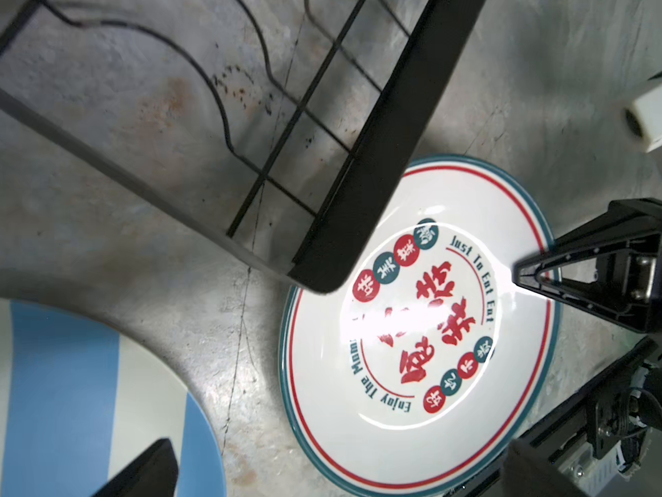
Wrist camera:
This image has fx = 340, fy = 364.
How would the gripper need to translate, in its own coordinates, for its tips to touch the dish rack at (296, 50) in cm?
Left: 2.1 cm / up: 9.7 cm / forward: 12.8 cm.

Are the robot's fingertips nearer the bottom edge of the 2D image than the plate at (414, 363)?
Yes.

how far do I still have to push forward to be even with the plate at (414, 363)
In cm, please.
Roughly 10.9 cm.

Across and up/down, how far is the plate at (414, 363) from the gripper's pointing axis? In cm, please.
Right: 5.0 cm / down: 7.3 cm.

